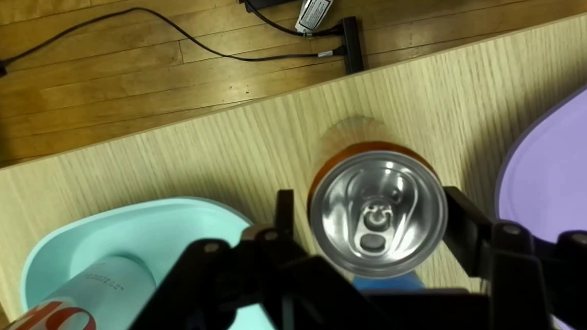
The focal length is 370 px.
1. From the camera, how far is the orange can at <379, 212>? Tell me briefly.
Depth: 14.6 centimeters.
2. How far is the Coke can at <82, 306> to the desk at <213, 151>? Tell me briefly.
Approximately 11.9 centimeters.
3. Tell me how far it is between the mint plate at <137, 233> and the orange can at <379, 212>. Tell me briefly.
Roughly 19.7 centimeters in a straight line.
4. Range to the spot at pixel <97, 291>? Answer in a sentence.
I'd say 22.4 centimeters.
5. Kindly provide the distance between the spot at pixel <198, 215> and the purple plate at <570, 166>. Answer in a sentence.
I get 24.6 centimeters.
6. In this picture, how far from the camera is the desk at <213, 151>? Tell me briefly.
Approximately 25.7 centimeters.
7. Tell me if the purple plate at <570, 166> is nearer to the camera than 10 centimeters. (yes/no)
no
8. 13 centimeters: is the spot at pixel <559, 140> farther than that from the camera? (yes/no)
yes
